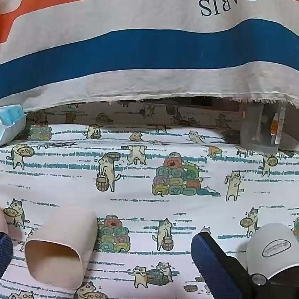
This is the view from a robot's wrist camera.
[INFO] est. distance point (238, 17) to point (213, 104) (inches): 9.3
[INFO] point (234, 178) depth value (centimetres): 32.1
